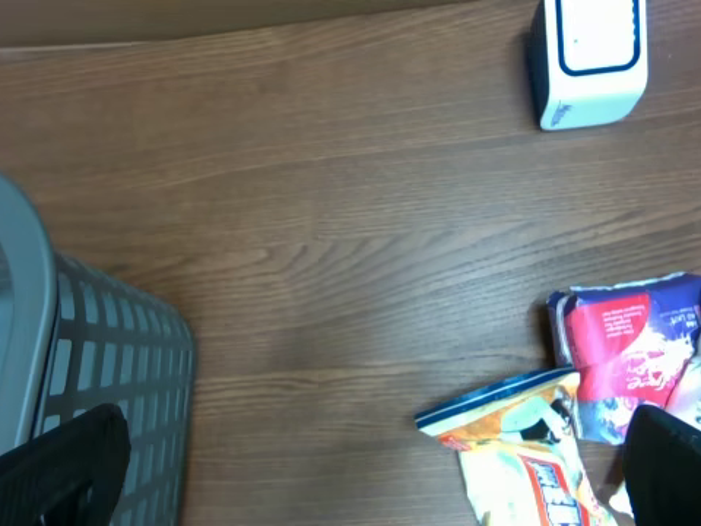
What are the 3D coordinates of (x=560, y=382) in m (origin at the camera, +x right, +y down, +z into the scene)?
(0.167, 0.095, 0.370)

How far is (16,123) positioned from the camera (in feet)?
1.797

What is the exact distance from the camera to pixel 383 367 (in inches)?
17.90

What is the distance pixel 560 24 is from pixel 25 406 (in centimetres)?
48.2

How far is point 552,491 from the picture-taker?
0.392 metres

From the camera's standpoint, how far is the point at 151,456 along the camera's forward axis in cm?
34.7

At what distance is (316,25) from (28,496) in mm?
549

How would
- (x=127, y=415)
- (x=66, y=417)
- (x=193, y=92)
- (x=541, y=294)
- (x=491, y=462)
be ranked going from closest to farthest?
(x=66, y=417) → (x=127, y=415) → (x=491, y=462) → (x=541, y=294) → (x=193, y=92)

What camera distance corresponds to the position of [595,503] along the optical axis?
387 mm

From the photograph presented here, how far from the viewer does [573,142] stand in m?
0.477

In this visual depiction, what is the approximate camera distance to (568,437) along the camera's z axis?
38.5cm

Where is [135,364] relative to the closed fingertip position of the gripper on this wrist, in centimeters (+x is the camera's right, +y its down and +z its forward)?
(-14.5, 3.3, 22.4)

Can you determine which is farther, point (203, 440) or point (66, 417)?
point (203, 440)

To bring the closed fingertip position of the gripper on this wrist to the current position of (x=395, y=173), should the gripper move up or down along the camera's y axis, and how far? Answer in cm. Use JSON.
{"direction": "up", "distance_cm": 12.7}

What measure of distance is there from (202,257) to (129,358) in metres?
0.195

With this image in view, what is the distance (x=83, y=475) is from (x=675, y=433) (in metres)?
0.099

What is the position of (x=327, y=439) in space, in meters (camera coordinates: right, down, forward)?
(-0.021, 0.166, 0.447)

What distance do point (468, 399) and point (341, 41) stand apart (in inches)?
15.71

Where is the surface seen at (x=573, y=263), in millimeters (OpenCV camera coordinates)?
(218, 1, 454)

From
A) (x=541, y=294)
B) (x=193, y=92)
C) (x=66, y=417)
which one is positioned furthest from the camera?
(x=193, y=92)

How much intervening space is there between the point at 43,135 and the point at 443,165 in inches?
17.58

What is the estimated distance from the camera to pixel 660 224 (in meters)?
0.452

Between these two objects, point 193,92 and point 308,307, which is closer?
point 308,307

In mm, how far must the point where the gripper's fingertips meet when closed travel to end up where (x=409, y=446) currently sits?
373

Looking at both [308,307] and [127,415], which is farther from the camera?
[308,307]

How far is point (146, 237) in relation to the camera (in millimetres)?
506

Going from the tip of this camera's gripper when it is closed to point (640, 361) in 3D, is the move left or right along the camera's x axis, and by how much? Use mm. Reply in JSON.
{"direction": "right", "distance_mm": 230}
